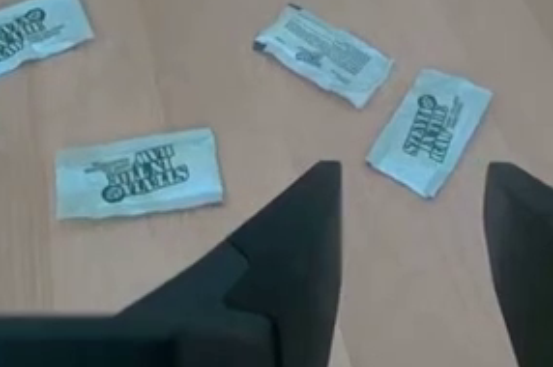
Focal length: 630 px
Prompt: What would you say the width of the loose packet near [407, 188] is? No need to be exact.
Response: 34mm

